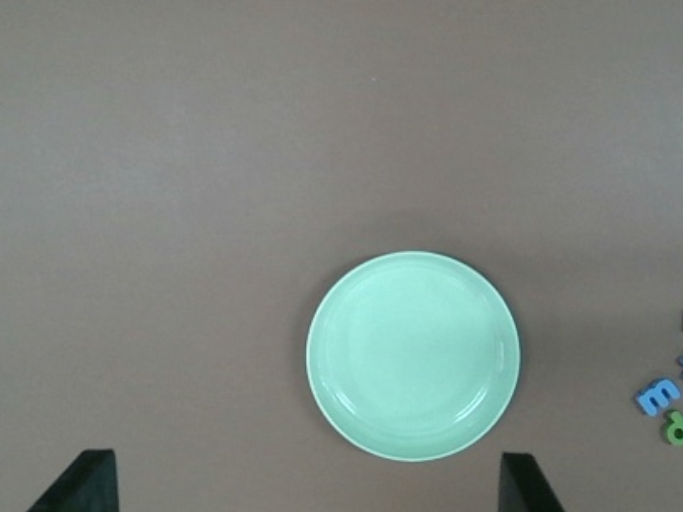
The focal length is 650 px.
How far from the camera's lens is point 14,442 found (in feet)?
2.139

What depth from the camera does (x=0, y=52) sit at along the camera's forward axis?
622mm

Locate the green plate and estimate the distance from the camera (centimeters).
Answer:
[410,357], 63.0 centimeters

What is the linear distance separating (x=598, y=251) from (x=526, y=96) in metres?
0.165

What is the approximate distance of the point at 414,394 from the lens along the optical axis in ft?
2.075

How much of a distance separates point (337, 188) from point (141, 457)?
33.1cm

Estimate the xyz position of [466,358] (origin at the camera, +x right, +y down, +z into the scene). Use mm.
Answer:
(121, 99, 628)

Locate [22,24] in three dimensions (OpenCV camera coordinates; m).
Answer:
(-0.307, -0.223, 0.620)

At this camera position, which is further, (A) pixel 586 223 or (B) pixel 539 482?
(A) pixel 586 223

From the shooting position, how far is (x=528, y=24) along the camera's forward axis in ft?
1.998

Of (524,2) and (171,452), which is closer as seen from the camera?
(524,2)

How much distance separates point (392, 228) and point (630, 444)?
317 mm

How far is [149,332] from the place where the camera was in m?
0.640

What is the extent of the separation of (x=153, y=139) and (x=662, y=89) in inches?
19.31

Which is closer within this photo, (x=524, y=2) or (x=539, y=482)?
(x=539, y=482)

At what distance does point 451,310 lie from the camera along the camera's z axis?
62.5 cm

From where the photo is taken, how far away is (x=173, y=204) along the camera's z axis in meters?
0.630

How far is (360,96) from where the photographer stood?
61.8 centimetres
